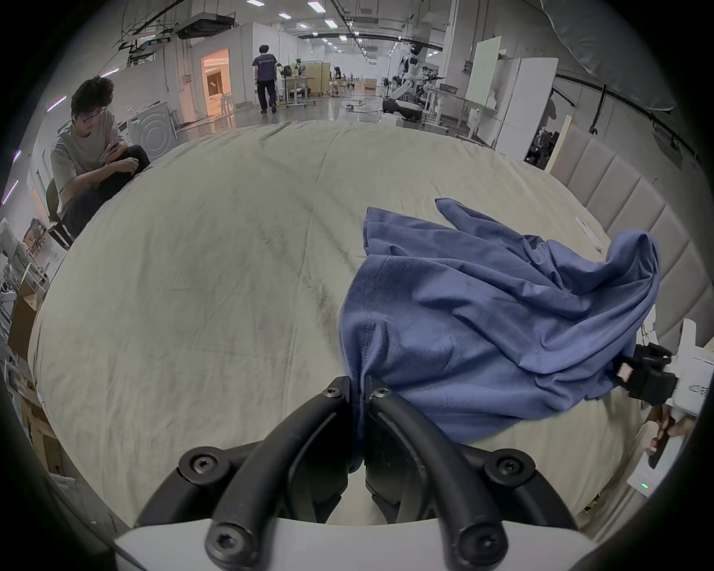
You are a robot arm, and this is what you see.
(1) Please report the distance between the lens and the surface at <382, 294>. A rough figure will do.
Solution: about 18 centimeters
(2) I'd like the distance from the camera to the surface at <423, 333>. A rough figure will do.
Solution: about 16 centimeters
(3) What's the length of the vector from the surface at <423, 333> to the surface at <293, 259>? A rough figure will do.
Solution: about 16 centimeters
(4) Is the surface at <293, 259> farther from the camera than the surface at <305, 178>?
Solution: no
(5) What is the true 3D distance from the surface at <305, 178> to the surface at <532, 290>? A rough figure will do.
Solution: about 39 centimeters
